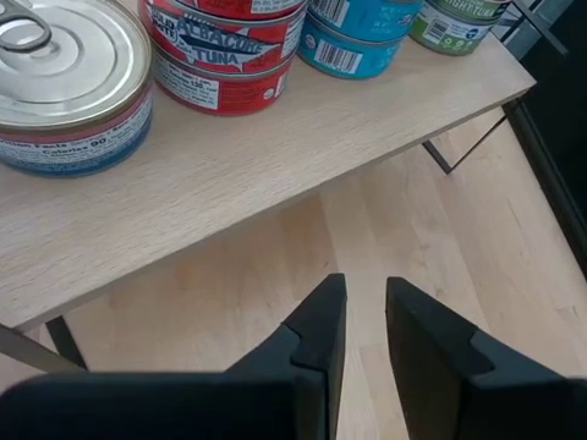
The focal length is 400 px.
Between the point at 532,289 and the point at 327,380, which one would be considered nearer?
the point at 327,380

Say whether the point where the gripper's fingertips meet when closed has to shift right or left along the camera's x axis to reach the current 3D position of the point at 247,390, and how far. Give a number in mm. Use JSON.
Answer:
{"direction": "left", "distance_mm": 25}

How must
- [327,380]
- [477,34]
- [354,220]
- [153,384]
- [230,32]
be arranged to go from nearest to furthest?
[153,384], [327,380], [230,32], [477,34], [354,220]

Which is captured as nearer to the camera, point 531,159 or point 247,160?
point 247,160

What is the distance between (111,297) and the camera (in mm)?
315

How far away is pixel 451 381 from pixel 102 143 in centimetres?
17.4

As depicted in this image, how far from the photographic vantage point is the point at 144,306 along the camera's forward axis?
317mm

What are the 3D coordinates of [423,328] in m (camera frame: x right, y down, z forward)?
(0.025, 0.021, 0.073)

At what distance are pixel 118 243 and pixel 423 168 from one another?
349mm

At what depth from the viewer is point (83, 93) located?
0.171 meters

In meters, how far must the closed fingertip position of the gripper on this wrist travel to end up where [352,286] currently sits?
0.259

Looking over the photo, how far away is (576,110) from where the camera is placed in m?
1.225

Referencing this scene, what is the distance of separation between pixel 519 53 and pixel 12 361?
1612 mm

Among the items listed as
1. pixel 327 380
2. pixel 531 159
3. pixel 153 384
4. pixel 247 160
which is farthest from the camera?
pixel 531 159

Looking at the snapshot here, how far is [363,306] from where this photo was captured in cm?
35.4

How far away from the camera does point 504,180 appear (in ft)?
1.513

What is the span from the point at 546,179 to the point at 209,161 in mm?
439

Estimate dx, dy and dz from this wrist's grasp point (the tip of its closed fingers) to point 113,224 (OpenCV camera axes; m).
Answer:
(-0.104, -0.017, 0.084)

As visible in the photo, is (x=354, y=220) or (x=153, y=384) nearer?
(x=153, y=384)

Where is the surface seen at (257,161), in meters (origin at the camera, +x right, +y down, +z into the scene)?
(-0.019, -0.032, 0.223)

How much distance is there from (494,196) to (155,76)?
388mm

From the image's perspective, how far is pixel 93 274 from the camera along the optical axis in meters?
0.180

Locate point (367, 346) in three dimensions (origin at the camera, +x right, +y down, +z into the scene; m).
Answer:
(0.065, 0.110, 0.339)

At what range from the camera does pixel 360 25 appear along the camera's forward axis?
22.9 cm

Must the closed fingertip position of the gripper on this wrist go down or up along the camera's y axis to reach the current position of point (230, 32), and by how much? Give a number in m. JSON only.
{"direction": "up", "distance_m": 0.104}

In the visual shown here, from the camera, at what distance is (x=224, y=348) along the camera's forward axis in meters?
0.315

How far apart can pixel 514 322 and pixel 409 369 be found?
368 millimetres
